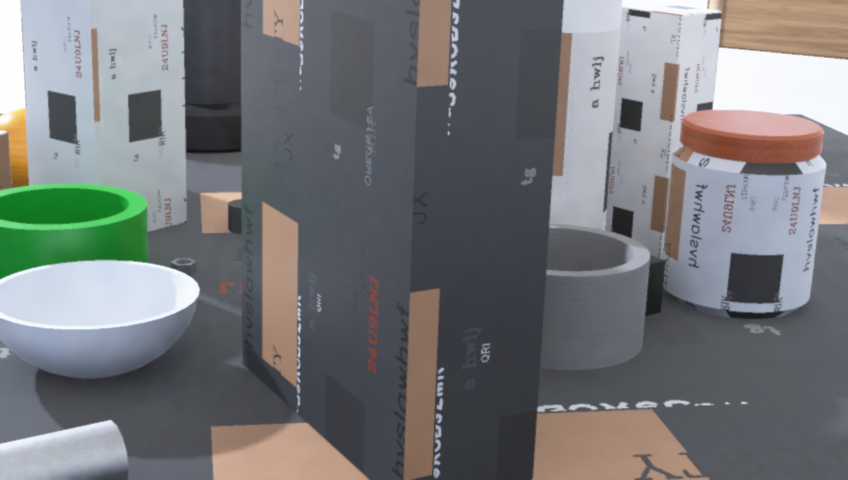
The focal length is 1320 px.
What's the range from the camera to the jar at column 743, row 213?
1. 111.6 inches 2. 55.5 inches 3. 27.6 inches
Answer:
3
What's the distance between the jar at column 743, row 213 and the bowl at column 95, row 305?
1. 13.4 inches 2. 6.5 inches 3. 3.1 inches
Answer:
1
At what distance from the camera does the nut at column 185, row 266 appear?
1. 29.8 inches 2. 56.8 inches 3. 15.7 inches 4. 108.1 inches
Answer:
1
